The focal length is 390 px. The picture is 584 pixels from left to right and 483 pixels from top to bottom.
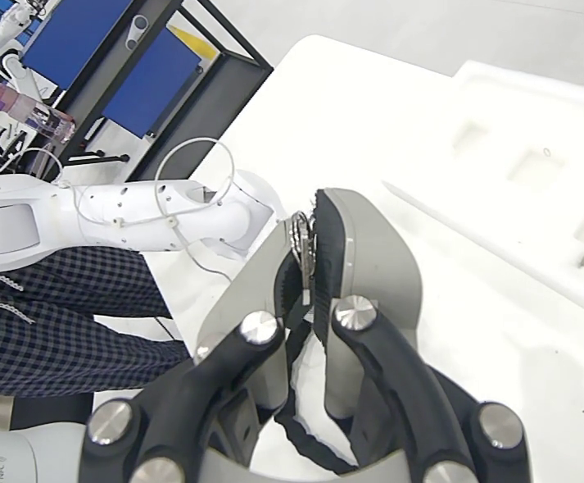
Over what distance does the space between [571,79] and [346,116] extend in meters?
0.89

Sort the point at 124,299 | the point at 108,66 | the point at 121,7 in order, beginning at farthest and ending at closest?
the point at 121,7
the point at 108,66
the point at 124,299

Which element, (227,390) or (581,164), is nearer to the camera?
(227,390)

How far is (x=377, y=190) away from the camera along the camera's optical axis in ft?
1.84

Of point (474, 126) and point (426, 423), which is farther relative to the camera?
point (474, 126)

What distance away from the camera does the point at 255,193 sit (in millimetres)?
484

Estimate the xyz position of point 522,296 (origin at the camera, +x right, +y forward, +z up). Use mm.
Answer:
(241, 399, -59)

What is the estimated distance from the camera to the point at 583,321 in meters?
0.36

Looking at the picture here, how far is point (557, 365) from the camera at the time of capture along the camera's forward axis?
14.17 inches

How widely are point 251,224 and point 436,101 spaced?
0.33 meters

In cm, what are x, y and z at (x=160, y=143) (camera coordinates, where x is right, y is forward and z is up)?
(-52.2, 152.9, 38.3)

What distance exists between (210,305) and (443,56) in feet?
4.18

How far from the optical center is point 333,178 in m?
0.62

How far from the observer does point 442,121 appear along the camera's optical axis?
0.49 meters

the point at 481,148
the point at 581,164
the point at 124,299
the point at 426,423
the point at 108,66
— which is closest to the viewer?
the point at 426,423

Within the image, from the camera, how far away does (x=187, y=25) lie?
2576 millimetres

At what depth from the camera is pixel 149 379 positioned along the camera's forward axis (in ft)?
3.57

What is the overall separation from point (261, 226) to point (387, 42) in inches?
56.96

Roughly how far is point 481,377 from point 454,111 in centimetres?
32.5

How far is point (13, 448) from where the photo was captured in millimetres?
456

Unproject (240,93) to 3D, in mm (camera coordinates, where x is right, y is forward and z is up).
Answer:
(-188, 1315, 505)

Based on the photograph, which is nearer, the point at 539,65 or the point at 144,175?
the point at 539,65

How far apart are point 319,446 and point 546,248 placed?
33.2cm
